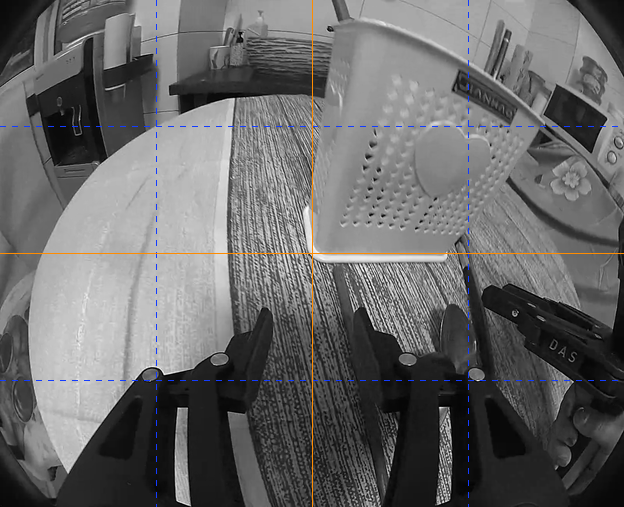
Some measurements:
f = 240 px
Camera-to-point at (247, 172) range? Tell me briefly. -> Its depth is about 9.2 inches.
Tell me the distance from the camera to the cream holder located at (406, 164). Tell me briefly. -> Estimated at 4.5 inches.
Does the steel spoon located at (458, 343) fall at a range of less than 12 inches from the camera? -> Yes.
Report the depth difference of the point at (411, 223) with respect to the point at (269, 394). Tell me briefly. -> Estimated 1.7 inches.
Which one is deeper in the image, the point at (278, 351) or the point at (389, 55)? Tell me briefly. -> The point at (278, 351) is the farther one.
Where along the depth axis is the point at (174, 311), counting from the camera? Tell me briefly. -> Close to 5.2 inches.
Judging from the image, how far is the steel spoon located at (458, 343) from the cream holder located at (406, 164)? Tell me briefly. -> Straight line: 4.7 inches.
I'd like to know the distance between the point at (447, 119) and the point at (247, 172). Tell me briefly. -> I'd say 7.7 inches.
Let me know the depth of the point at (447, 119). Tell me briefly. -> Roughly 3.6 inches.
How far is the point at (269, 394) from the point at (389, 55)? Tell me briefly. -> Close to 6.8 inches.
